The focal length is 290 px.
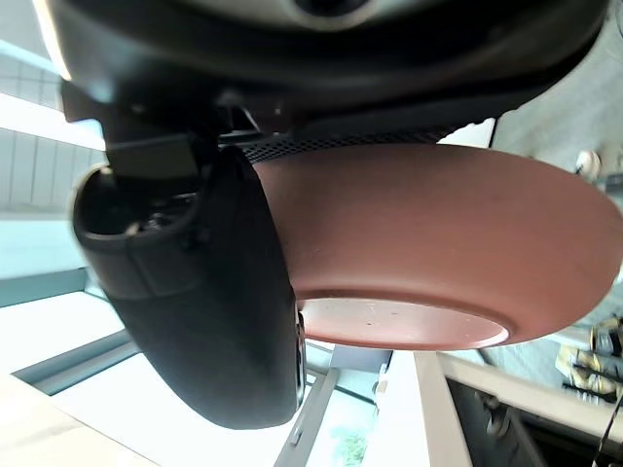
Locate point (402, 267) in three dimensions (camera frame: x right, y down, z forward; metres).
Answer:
(0.022, 0.008, 0.076)

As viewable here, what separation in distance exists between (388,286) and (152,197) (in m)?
0.06

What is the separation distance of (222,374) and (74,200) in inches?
1.81

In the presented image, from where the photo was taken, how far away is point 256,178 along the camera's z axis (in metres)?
0.06

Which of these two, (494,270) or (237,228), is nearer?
(237,228)

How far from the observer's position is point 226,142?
67 millimetres

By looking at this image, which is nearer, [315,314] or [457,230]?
[457,230]

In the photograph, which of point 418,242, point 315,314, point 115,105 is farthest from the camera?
point 315,314

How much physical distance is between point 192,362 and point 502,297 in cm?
8.0

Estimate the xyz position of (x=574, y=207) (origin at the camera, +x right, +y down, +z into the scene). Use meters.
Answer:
(0.073, -0.009, 0.084)

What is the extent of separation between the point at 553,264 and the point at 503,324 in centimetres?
2.5

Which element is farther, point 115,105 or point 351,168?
point 351,168

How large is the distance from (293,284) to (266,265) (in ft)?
0.07

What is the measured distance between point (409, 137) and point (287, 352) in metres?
0.07

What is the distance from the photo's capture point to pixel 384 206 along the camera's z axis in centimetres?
7.7

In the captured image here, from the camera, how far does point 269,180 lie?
89mm

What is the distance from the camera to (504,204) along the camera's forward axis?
77mm

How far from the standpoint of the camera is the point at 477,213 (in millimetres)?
76

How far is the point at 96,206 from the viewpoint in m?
0.05

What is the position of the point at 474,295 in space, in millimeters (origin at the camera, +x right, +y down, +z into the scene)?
(42, 15, 79)

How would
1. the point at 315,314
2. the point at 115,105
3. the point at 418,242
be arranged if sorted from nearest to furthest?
the point at 115,105 < the point at 418,242 < the point at 315,314

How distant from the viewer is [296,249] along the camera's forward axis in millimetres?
82

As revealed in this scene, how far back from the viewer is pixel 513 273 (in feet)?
0.26
